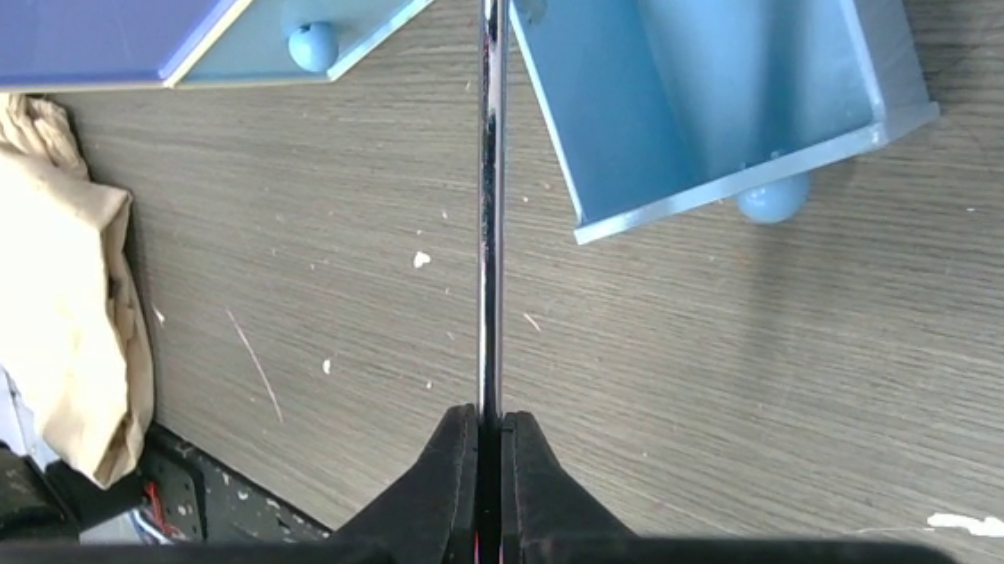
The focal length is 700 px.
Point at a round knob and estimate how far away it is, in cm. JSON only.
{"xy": [314, 45], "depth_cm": 26.5}
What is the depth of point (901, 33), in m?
0.170
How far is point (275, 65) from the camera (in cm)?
28.7
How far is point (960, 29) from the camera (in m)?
0.178
